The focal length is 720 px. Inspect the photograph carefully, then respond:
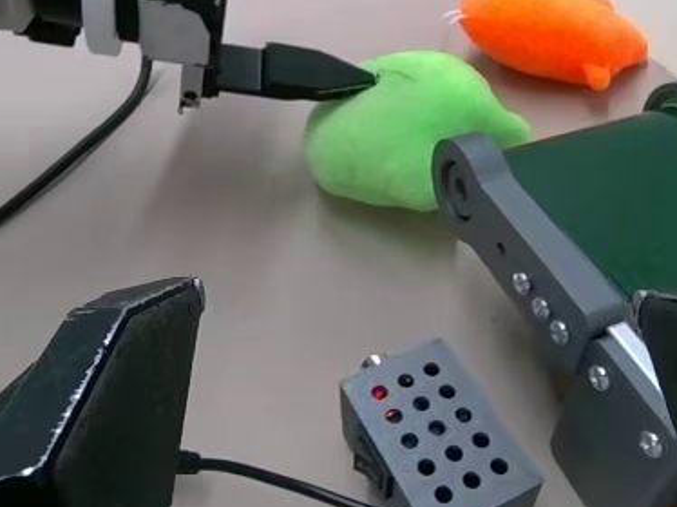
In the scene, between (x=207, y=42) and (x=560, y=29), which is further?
(x=560, y=29)

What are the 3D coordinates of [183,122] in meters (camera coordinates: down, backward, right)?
(-0.065, -0.358, -0.076)

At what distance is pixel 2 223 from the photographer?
0.31 m

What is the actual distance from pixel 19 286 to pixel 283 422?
0.12m

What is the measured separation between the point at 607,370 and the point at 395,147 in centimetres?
12.9

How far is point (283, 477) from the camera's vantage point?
215 millimetres

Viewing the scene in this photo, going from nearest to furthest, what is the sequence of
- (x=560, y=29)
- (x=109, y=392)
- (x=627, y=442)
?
(x=109, y=392)
(x=627, y=442)
(x=560, y=29)

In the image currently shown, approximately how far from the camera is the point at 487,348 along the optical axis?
266 millimetres

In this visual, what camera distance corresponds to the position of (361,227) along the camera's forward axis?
0.31 metres

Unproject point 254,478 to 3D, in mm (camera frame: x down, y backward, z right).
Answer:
(68, -217, -25)

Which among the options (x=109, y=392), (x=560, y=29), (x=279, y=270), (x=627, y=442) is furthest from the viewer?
(x=560, y=29)

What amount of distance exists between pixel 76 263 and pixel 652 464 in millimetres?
227

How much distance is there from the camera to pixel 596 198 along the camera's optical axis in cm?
23.4

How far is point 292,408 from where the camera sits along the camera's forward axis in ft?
0.82

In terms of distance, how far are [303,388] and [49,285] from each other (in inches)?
4.48

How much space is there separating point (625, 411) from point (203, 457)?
13.3 cm

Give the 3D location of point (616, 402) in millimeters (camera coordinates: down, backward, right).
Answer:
(41, -193, 76)

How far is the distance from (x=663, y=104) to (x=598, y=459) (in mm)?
147

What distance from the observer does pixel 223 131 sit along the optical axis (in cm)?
35.4

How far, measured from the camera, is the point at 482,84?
0.31 meters

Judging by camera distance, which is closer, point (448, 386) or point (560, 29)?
point (448, 386)

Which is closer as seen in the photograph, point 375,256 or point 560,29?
point 375,256

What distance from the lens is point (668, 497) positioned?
7.36 inches
